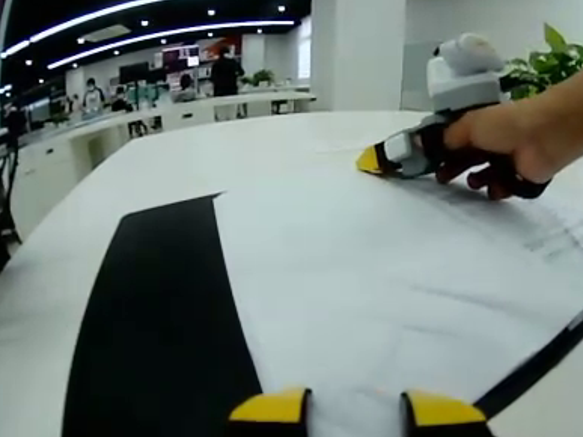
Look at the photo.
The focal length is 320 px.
Q1. Tell me how far into the scene the point at (x=377, y=320) sits, measured from the camera. Answer in mm. Digits only.
A1. 151

Q2. Compare the depth of the point at (x=232, y=327) and the point at (x=506, y=329); which is closer to the camera?
A2. point at (x=506, y=329)

Q3. what is distance between the point at (x=437, y=187) and the point at (x=232, y=327)
Answer in mm. Digits only.
A3. 252

Q4. How far does the camera sit from the point at (x=415, y=158), in mm? Digits only.
A4. 294

Q5. which of the point at (x=282, y=398) and the point at (x=127, y=285) does the camera see from farther away
A5. point at (x=127, y=285)

Q6. How far away does the point at (x=437, y=187) sit from the point where this was shot, in mm? Digits only.
A6. 306

Q7. Work out how far the point at (x=415, y=158) is from the point at (x=127, y=285). Answer in mm. Digits only.
A7. 278

